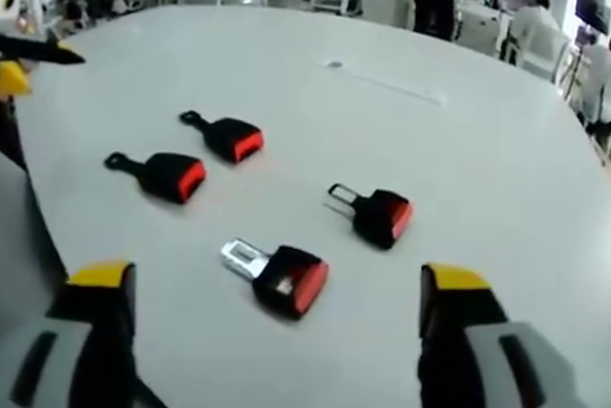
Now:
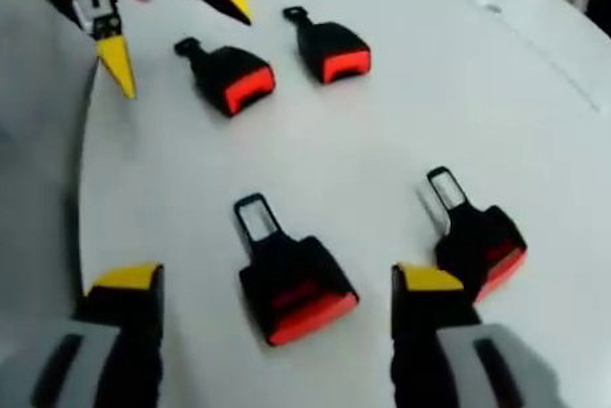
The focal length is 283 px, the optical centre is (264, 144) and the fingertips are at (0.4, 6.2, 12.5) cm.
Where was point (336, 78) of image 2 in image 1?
[244, 156]
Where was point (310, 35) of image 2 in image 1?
[212, 131]
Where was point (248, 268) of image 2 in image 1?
[256, 278]
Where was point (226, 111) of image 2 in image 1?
[180, 200]
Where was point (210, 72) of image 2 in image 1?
[154, 176]
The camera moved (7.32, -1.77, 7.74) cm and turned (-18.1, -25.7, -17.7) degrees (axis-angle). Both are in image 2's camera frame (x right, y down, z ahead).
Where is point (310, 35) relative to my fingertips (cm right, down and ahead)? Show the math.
Same point in image 1: (212, 131)
Lens distortion: small
With the camera's turn undone = (212, 131) rotated by (18.1, 25.7, 17.7) degrees = (364, 39)
Parallax in x = 364 - 310 = 54 px
Pixels from centre = 364 - 264 = 100 px
Depth = (focal length × move right - pixels from centre × move ahead) / parallax = (283 × 7.32 - 100 × 7.74) / 54 = (2071.56 - 774) / 54 = 1297.56 / 54 = 24.0 cm
Right of the camera ≈ 4.2 cm
Down from the camera ≈ -9.9 cm
From the fingertips = (right, down, depth) - fingertips = (4.2, -9.9, 24.0) - (0.4, 6.2, 12.5) = (3.8, -16.1, 11.5) cm
Between the fingers? no
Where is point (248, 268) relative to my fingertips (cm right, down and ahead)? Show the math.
Same point in image 1: (256, 278)
Lens distortion: small
With the camera's turn undone = (256, 278) rotated by (18.1, 25.7, 17.7) degrees = (356, 196)
Parallax in x = 356 - 248 = 108 px
Pixels from centre = 356 - 264 = 92 px
Depth = (focal length × move right - pixels from centre × move ahead) / parallax = (283 × 7.32 - 92 × 7.74) / 108 = (2071.56 - 712.08) / 108 = 1359.48 / 108 = 12.6 cm
Right of the camera ≈ -0.8 cm
Down from the camera ≈ 5.9 cm
From the fingertips = (right, down, depth) - fingertips = (-0.8, 5.9, 12.6) - (0.4, 6.2, 12.5) = (-1.2, -0.3, 0.1) cm
Between the fingers? yes
